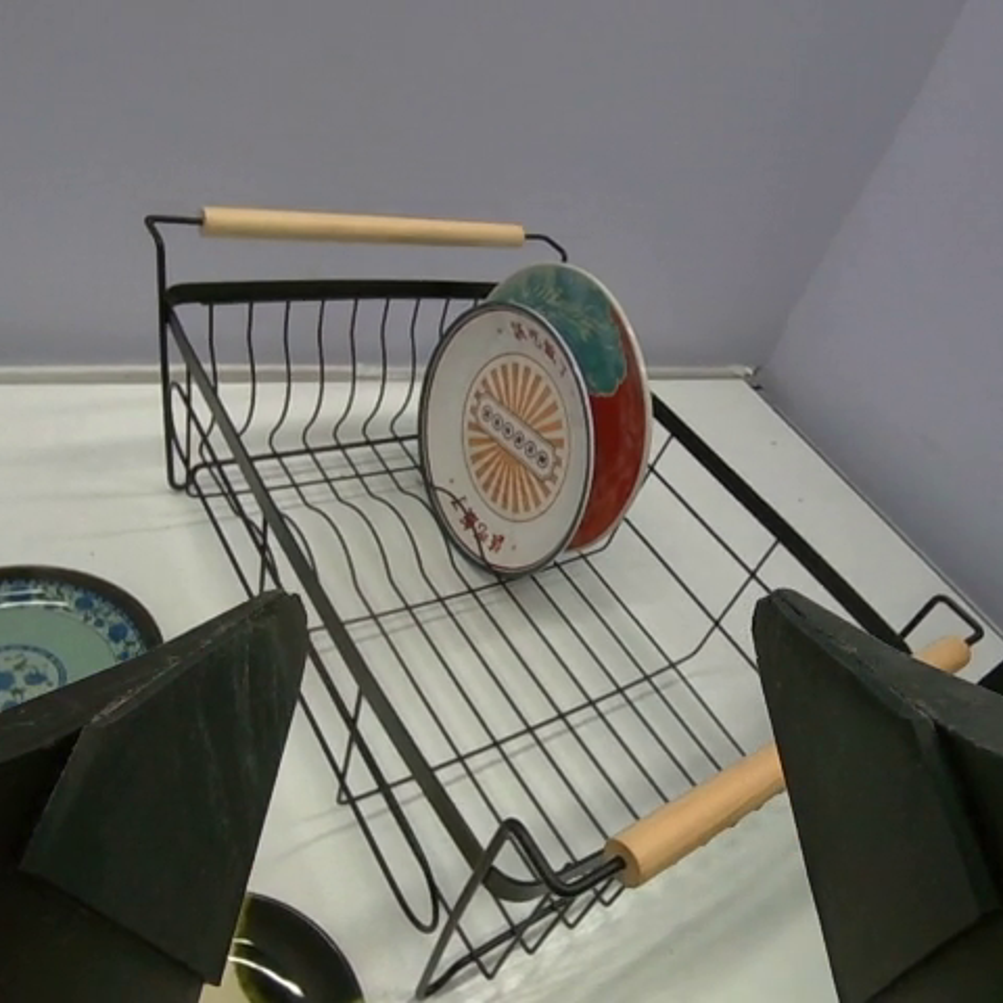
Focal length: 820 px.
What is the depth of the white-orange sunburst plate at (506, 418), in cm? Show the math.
Physical size ~ 19.2 cm
Edge pixels: (499, 305), (511, 572)
Size in pixels = sqrt((511 - 499)**2 + (572 - 305)**2) = 267 px
Distance = focal length * physical size / size in pixels = 820 * 19.2 / 267 = 59.0 cm
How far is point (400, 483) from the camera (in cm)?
68.0
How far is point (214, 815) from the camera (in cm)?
11.1
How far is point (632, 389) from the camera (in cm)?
53.5
